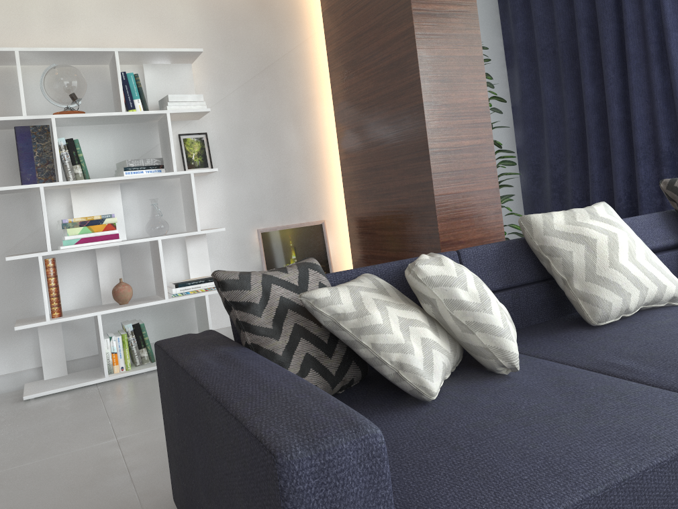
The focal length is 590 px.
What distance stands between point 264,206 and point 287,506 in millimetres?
3217

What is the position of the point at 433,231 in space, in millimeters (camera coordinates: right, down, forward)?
(513, -128, 3230)

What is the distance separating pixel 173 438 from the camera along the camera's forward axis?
5.29 ft

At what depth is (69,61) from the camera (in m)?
3.30

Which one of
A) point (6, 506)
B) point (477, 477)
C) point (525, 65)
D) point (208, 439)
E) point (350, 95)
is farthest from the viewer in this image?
point (525, 65)

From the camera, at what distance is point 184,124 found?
3705 millimetres

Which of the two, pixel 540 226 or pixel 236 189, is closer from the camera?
pixel 540 226

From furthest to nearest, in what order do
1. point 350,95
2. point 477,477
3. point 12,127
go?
1. point 350,95
2. point 12,127
3. point 477,477

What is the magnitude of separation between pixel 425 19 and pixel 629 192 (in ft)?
6.26

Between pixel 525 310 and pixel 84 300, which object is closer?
pixel 525 310

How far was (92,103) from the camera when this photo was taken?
346 centimetres

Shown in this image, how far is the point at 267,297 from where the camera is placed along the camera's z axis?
1525 mm

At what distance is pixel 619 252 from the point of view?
80.3 inches

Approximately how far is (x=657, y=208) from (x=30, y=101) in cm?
389

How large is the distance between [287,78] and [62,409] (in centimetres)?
244

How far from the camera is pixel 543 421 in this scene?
1.28 meters

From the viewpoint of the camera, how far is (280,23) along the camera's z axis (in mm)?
3966

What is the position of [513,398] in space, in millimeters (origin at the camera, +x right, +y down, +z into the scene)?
(410, 335, 1426)

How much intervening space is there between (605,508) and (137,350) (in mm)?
2860

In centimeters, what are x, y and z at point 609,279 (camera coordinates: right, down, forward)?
(89, 8, 198)

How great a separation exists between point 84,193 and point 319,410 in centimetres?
292

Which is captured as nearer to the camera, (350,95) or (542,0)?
(350,95)

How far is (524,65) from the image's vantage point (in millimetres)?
4533
